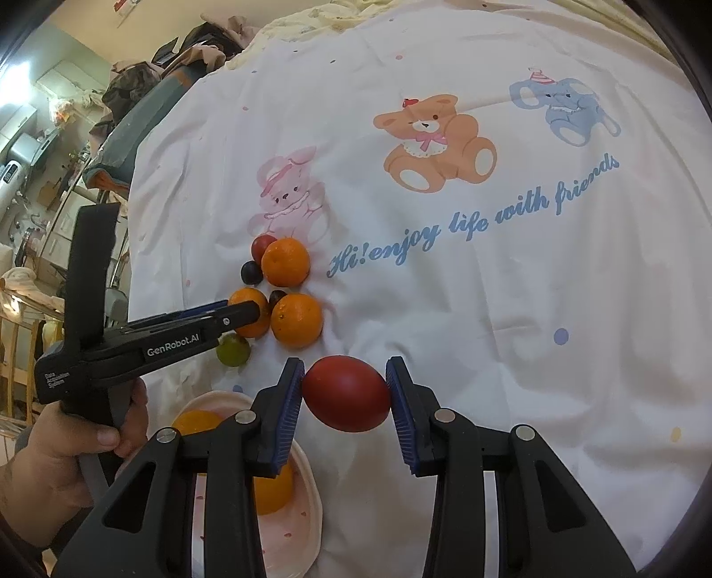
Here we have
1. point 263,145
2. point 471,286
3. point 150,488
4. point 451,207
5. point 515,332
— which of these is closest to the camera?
point 150,488

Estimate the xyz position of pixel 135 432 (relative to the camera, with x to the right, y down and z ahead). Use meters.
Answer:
(-0.140, 0.092, 0.126)

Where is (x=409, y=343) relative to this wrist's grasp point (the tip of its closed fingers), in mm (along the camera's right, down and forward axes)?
(42, -4, 51)

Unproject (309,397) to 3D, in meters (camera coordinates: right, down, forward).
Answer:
(-0.015, 0.043, 0.109)

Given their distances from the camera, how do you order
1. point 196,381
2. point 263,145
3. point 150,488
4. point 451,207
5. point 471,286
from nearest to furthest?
point 150,488, point 471,286, point 451,207, point 196,381, point 263,145

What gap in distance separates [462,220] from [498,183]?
47 millimetres

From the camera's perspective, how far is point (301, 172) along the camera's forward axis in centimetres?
28.4

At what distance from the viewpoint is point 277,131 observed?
339mm

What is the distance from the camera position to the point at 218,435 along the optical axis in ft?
0.22

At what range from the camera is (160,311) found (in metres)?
0.31

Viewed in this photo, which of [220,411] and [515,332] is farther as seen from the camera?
[220,411]

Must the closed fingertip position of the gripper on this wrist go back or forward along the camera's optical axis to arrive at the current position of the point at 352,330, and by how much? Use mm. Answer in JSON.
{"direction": "forward", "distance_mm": 76}

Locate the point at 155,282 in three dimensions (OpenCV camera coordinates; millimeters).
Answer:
(-275, -20, 329)

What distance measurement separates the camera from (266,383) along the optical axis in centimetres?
22.3

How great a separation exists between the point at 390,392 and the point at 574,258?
0.499ft

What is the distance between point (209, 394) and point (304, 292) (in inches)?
5.25

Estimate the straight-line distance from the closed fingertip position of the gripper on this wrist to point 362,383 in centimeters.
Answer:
2.7

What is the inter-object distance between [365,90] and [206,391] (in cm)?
40.2

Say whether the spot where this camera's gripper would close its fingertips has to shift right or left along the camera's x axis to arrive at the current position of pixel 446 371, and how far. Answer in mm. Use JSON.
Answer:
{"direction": "right", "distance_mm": 63}

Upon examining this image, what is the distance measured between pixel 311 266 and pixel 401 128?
167mm

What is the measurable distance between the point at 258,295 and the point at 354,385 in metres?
0.16

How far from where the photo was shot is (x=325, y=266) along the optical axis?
231 millimetres

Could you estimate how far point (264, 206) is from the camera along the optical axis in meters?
0.30

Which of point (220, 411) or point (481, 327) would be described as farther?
point (220, 411)

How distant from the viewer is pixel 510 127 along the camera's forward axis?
18.2cm

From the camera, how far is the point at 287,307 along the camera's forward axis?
20.7 centimetres

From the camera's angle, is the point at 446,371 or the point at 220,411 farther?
the point at 220,411
